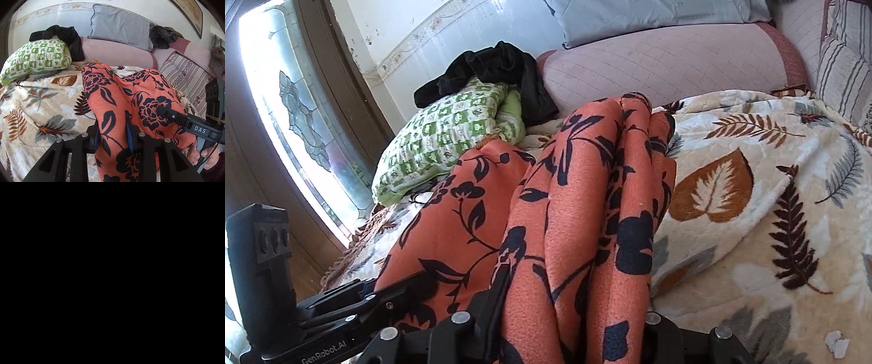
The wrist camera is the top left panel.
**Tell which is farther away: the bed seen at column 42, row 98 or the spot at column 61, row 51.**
spot at column 61, row 51

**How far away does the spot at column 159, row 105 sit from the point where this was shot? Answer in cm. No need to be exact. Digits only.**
15

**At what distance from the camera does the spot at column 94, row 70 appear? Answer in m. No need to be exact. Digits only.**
0.17

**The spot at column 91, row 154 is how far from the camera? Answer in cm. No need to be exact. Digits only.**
17

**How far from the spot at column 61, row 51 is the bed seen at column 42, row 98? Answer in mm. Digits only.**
257

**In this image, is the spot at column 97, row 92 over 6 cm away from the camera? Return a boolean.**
true

